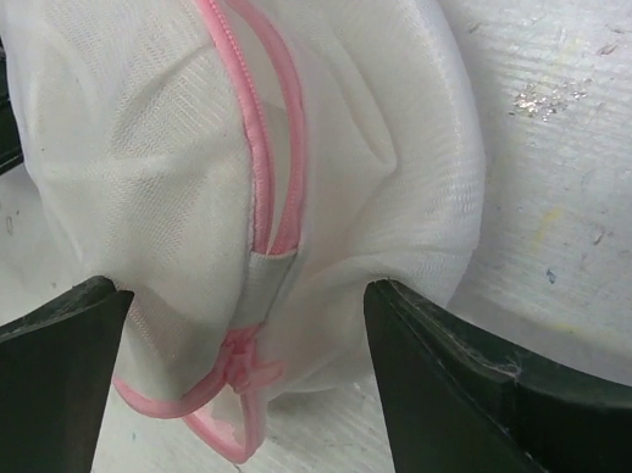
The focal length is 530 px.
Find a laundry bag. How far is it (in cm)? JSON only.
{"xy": [131, 137], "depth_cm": 12.3}
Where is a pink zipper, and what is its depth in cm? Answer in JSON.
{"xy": [226, 53], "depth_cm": 11.0}
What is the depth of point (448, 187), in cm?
13.6
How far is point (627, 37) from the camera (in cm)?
14.1
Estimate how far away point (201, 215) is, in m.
0.122
